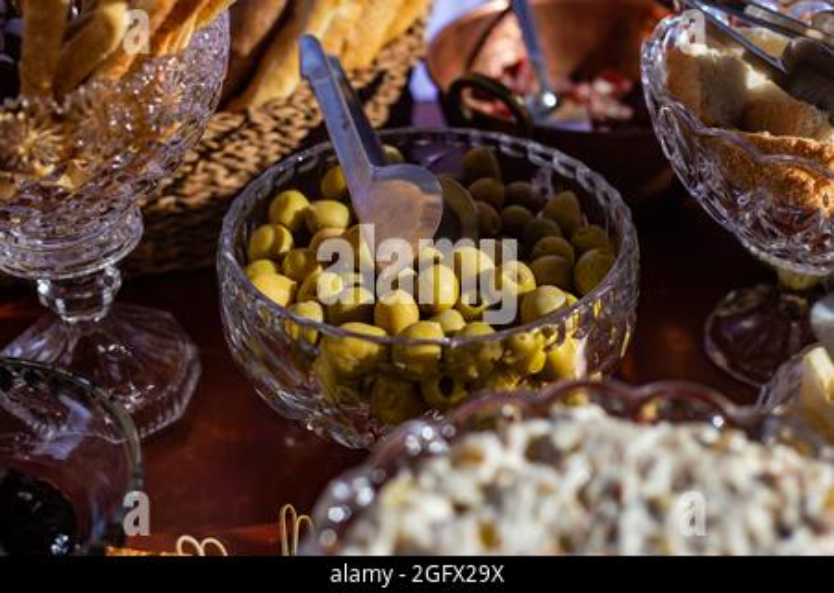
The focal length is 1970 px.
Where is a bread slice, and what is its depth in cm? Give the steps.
Pixel: (708, 84)
Opposite edges: (671, 49), (740, 115)
Size in the image = sqrt((740 - 671)^2 + (115 - 49)^2) = 95 px
Real size ≈ 4.2 cm
Depth = focal length * real size / size in the image = 1970 * 4.2 / 95 = 87.1 cm
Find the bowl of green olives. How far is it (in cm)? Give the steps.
Pixel: (432, 293)
Opposite edges: (225, 315), (636, 256)
Size in the image = sqrt((636 - 225)^2 + (315 - 256)^2) = 415 px
Real size ≈ 17.6 cm
Depth = focal length * real size / size in the image = 1970 * 17.6 / 415 = 83.5 cm
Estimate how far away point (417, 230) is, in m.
0.848
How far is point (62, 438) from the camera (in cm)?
78.7
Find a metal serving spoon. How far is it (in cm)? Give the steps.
Pixel: (366, 160)
Opposite edges: (301, 39), (419, 239)
Size in the image = sqrt((419 - 301)^2 + (239 - 39)^2) = 232 px
Real size ≈ 10.1 cm
Depth = focal length * real size / size in the image = 1970 * 10.1 / 232 = 85.8 cm
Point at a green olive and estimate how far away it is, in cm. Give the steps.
Pixel: (354, 351)
Opposite edges: (321, 354), (384, 345)
Size in the image = sqrt((384 - 321)^2 + (354 - 345)^2) = 64 px
Real size ≈ 2.6 cm
Depth = focal length * real size / size in the image = 1970 * 2.6 / 64 = 80.0 cm
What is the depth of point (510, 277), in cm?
84.0
